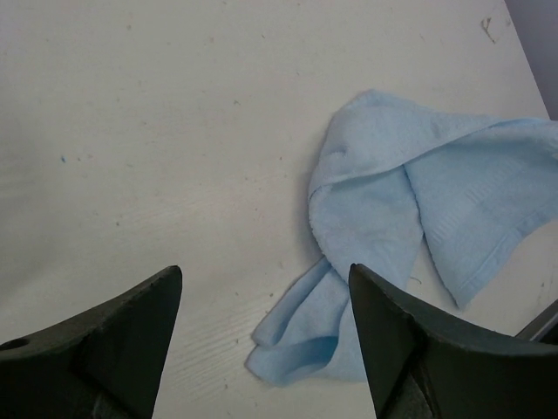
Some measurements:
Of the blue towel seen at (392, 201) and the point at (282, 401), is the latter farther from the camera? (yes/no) No.
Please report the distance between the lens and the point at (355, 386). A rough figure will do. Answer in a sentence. The image puts the point at (355, 386) at a depth of 332 millimeters.
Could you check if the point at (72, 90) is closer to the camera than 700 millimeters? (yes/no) Yes.
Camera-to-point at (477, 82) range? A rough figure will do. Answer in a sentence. The image puts the point at (477, 82) at a depth of 522 millimeters.
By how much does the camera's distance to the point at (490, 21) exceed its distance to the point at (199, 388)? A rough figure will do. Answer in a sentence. Behind the point at (199, 388), at a greater camera distance, sits the point at (490, 21), by 302 millimeters.
